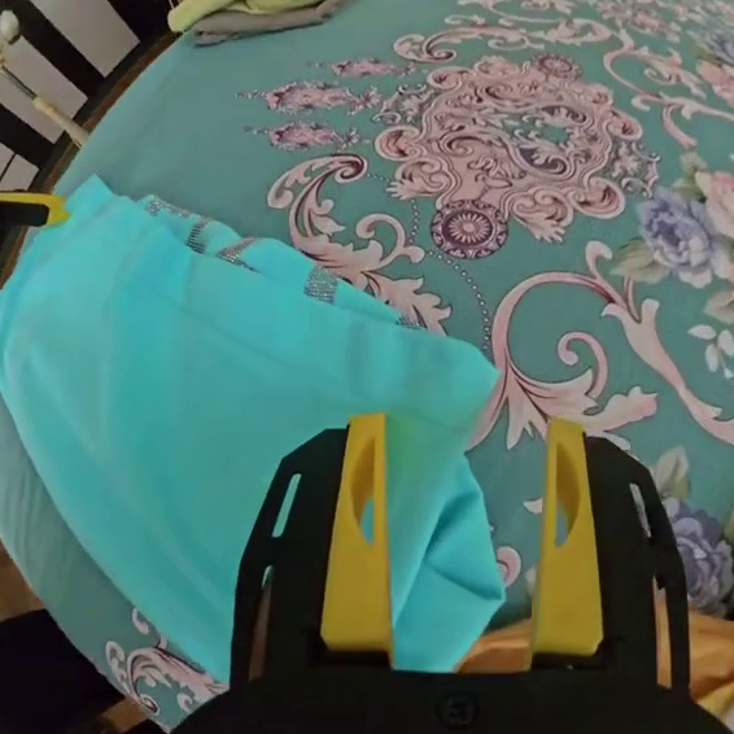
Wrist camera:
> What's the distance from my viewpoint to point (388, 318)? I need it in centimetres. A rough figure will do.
21 cm.
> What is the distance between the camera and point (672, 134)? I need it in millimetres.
212 mm.
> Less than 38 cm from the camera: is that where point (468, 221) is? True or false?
True.
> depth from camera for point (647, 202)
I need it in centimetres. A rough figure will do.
20 cm.
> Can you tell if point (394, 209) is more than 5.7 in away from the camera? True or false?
True.
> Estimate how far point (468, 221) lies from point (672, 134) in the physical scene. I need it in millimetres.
219 mm.
